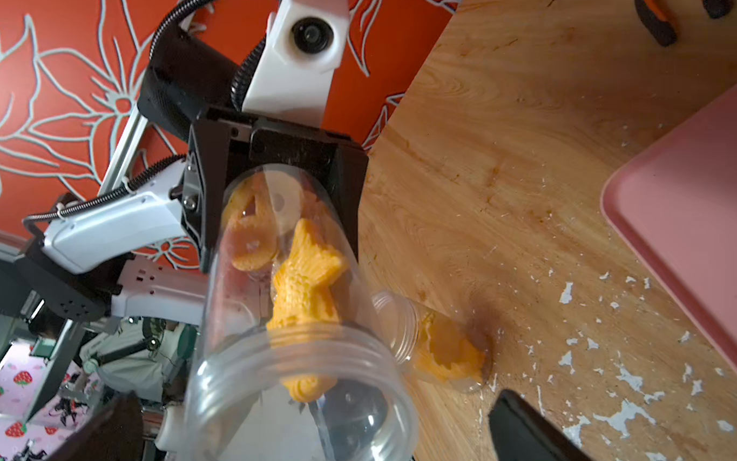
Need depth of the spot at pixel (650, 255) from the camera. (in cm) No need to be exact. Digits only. 32
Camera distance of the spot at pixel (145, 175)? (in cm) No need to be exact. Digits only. 34
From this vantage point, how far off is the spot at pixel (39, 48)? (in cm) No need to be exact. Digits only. 51
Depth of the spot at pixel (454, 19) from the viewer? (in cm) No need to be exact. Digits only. 68
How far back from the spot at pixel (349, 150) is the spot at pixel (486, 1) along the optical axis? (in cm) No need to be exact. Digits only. 42
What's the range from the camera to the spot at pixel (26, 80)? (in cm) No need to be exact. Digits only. 52
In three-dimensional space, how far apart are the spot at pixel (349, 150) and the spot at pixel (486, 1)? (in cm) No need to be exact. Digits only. 56
